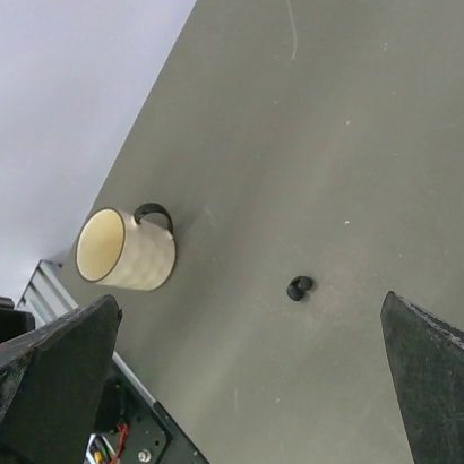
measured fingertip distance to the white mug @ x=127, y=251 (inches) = 15
